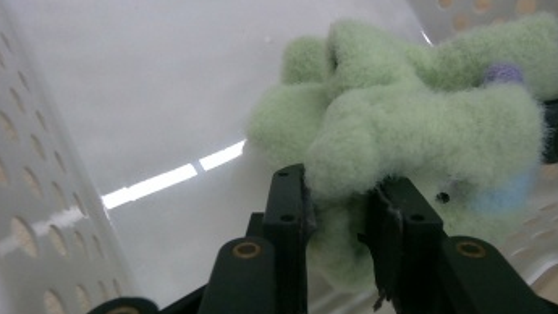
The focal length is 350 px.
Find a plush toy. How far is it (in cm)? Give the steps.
Location: (385, 107)
Endpoints: (268, 158), (541, 149)
Apparent size = √((541 − 268)² + (158 − 149)²) = 273 px
Real size ≈ 7.0 cm
Distance from the camera = focal length × real size ÷ apparent size = 350 × 7.0 ÷ 273 = 9.0 cm
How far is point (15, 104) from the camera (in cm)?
10.0
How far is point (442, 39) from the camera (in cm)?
20.2
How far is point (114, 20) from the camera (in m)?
0.15
